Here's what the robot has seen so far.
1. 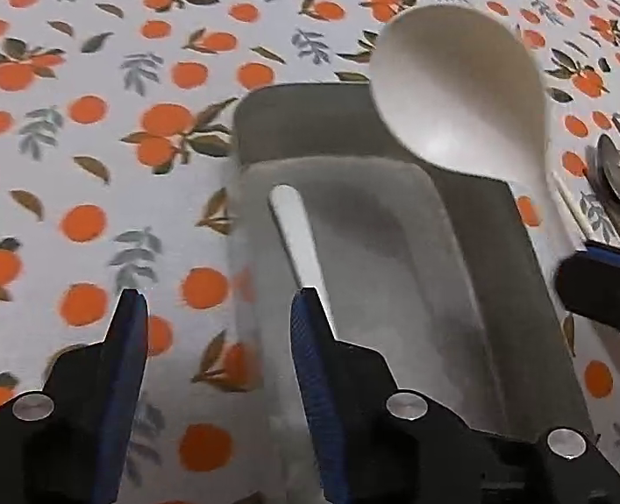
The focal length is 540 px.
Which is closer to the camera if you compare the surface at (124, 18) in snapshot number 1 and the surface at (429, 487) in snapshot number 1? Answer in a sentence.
The nearer one is the surface at (429, 487) in snapshot number 1.
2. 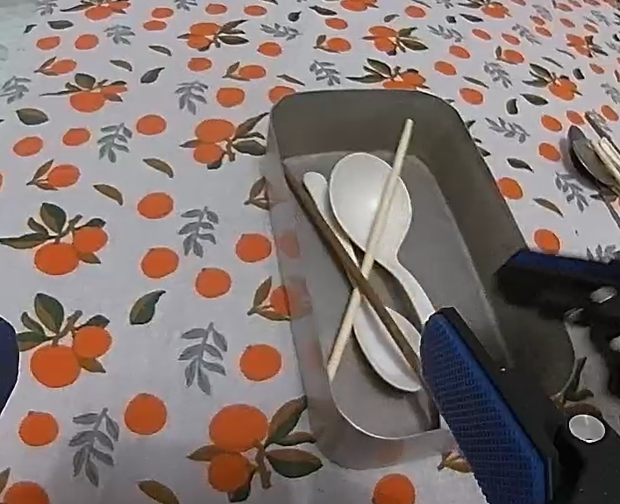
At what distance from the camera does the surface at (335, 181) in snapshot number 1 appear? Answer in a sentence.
It's 27.6 cm away.
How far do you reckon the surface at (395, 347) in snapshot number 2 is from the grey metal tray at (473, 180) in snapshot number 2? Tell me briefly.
Approximately 11.4 cm.
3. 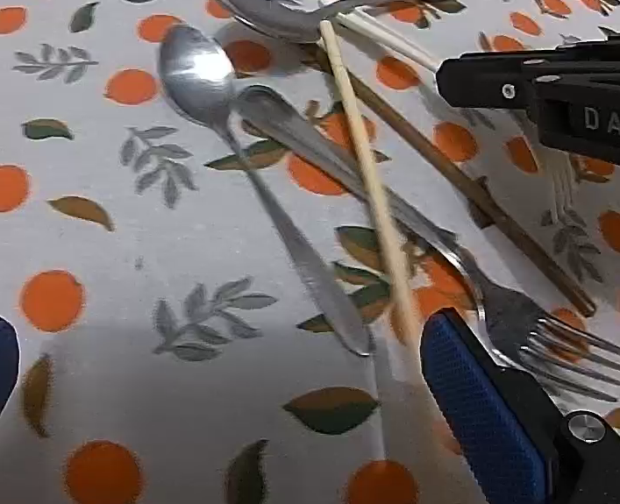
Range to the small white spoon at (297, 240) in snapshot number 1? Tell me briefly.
Roughly 24.8 cm from the viewpoint.
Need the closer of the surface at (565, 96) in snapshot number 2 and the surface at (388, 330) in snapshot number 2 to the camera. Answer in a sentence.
The surface at (388, 330) in snapshot number 2 is nearer.
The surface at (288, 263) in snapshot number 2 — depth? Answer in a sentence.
It's about 27.9 cm away.
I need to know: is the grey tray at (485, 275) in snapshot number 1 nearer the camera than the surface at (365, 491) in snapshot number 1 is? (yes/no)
No.
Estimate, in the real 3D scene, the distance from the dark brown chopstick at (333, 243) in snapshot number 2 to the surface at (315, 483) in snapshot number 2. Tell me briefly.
Close to 12.8 cm.
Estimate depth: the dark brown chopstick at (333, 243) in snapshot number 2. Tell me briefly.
Close to 29.7 cm.
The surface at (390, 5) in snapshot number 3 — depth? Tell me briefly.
25.8 cm from the camera.
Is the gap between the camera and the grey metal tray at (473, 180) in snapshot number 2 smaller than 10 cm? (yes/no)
No.
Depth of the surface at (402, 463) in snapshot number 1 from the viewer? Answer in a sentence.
It's roughly 8.0 cm from the lens.
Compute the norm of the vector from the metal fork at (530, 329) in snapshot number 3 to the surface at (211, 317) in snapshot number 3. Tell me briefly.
Just about 10.7 cm.
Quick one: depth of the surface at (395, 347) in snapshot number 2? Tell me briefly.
About 27.2 cm from the camera.
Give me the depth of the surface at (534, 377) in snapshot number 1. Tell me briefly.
Estimated at 21.8 cm.
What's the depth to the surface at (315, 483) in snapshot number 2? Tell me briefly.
Roughly 23.7 cm.
